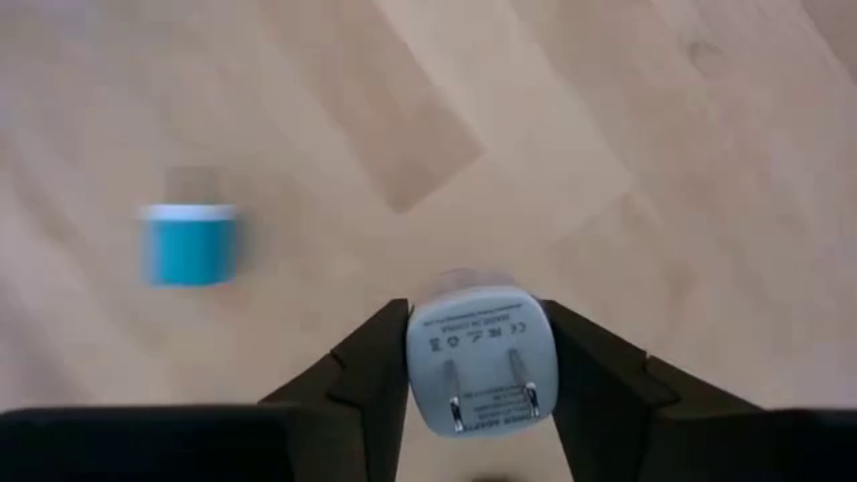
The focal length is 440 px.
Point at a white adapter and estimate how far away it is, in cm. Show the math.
Pixel: (484, 370)
Opposite edges: (473, 286), (490, 435)
Size in pixels = sqrt((490 - 473)**2 + (435 - 286)**2) = 150 px
Physical size ~ 2.9 cm
Depth = focal length * physical size / size in pixels = 440 * 2.9 / 150 = 8.5 cm
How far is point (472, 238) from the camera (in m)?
0.193
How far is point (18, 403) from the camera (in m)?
0.222
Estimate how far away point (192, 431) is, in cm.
3.5
